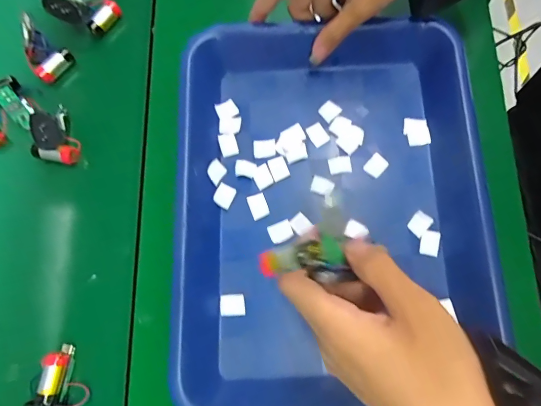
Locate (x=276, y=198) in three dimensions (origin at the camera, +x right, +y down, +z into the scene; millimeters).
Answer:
(6, -4, 326)

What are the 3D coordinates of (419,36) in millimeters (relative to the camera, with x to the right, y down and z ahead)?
(137, -153, 332)

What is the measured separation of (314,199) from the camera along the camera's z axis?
322 millimetres

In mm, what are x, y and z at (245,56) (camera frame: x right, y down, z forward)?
(-23, -140, 356)

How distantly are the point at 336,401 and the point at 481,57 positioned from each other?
0.33m

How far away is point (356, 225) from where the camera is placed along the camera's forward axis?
314 mm

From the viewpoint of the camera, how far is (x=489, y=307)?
11.06 inches

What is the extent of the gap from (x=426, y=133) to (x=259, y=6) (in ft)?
0.61

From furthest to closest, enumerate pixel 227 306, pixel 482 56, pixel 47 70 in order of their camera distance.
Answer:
pixel 47 70 > pixel 482 56 > pixel 227 306

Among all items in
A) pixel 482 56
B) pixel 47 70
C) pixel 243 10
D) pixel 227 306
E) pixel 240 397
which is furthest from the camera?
pixel 243 10

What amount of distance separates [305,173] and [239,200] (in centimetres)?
6.4

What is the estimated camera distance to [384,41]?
340 millimetres

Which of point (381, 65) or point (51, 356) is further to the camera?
point (381, 65)

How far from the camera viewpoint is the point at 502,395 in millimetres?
180

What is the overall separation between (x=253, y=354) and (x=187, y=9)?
367 millimetres

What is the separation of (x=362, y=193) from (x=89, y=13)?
329 mm

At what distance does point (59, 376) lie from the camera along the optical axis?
11.37 inches

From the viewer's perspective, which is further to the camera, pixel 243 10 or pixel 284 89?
pixel 243 10

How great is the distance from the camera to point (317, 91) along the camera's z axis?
357 millimetres

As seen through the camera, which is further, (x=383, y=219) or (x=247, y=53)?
(x=247, y=53)

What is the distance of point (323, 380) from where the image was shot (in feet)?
0.90

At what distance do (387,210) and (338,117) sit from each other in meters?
0.10

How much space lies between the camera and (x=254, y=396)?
0.27 m
